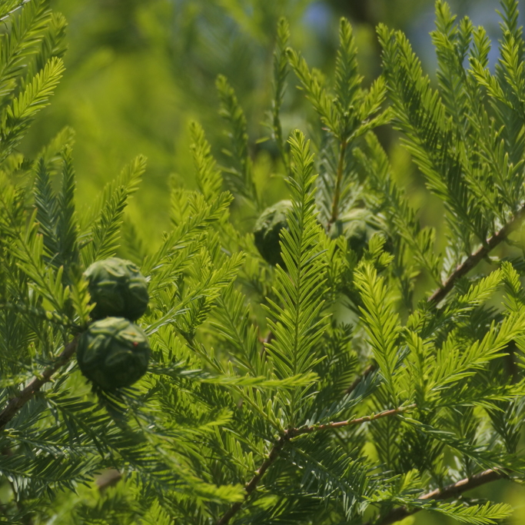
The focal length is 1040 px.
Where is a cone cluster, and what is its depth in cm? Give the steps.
Position in the image: (114, 325)
Endpoints: (111, 390), (116, 257)
Apparent size = √((116 − 111)² + (390 − 257)²) = 133 px
True size ≈ 4.3 cm
Depth = focal length × true size ÷ apparent size = 1040 × 4.3 ÷ 133 = 33.6 cm
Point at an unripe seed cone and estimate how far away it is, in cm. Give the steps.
Position in the image: (113, 353)
Endpoints: (75, 356), (151, 350)
Apparent size = √((151 − 75)² + (356 − 350)²) = 76 px
True size ≈ 2.5 cm
Depth = focal length × true size ÷ apparent size = 1040 × 2.5 ÷ 76 = 34.2 cm
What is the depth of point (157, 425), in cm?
35.0
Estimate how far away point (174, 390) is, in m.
0.370
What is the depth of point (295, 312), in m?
0.359
